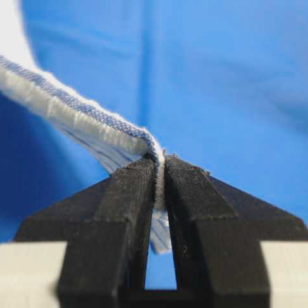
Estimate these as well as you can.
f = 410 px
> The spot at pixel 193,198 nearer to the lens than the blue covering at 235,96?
yes
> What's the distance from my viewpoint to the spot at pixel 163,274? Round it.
31 centimetres
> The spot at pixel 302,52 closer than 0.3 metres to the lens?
no
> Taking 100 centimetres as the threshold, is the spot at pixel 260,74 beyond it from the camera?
no
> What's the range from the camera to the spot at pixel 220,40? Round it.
43 centimetres
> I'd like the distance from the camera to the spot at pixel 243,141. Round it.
39 centimetres
